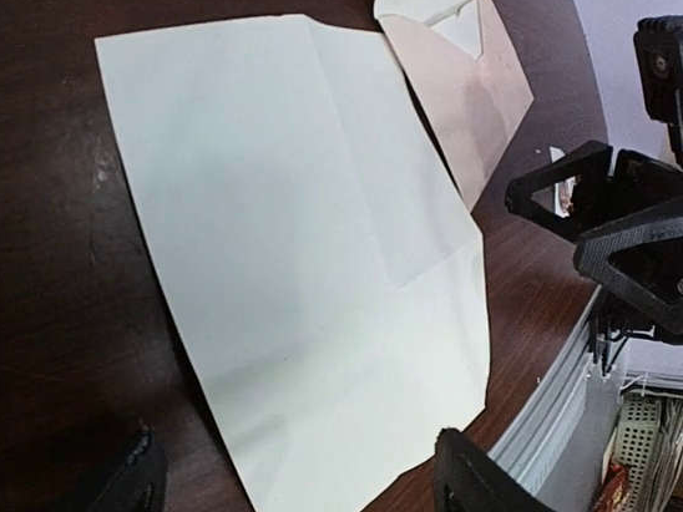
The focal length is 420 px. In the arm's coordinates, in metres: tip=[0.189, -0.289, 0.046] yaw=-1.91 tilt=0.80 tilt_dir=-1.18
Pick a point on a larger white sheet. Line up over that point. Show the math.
Larger white sheet: at (313, 238)
Where the gripper would land: (226, 410)
Error right in the picture: about 0.035 m
Error up in the picture: about 0.056 m
Picture right, in the arm's axes = (cos(yaw), sin(yaw)) = (cos(-1.91), sin(-1.91)) = (-0.333, -0.943)
Picture up, in the arm's axes = (-sin(yaw), cos(yaw)) = (0.943, -0.333)
Move = error right * picture right + error up * picture up = 0.035 * (-0.333, -0.943) + 0.056 * (0.943, -0.333) = (0.041, -0.052) m
New position = tip + move = (0.189, -0.289) + (0.041, -0.052) = (0.230, -0.341) m
Distance to move = sqrt(0.041^2 + (-0.052)^2) = 0.066 m
Lined up already (within 0.02 m)? 0.066 >= 0.02, so no
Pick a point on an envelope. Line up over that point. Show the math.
Envelope: at (435, 11)
Where the gripper would land: (226, 410)
Error right in the picture: about 0.123 m
Error up in the picture: about 0.187 m
Picture right, in the arm's axes = (cos(yaw), sin(yaw)) = (cos(-1.91), sin(-1.91)) = (-0.333, -0.943)
Picture up, in the arm's axes = (-sin(yaw), cos(yaw)) = (0.943, -0.333)
Move = error right * picture right + error up * picture up = 0.123 * (-0.333, -0.943) + 0.187 * (0.943, -0.333) = (0.135, -0.178) m
New position = tip + move = (0.189, -0.289) + (0.135, -0.178) = (0.324, -0.467) m
Distance to move = sqrt(0.135^2 + (-0.178)^2) = 0.223 m
Lined up already (within 0.02 m)? 0.223 >= 0.02, so no
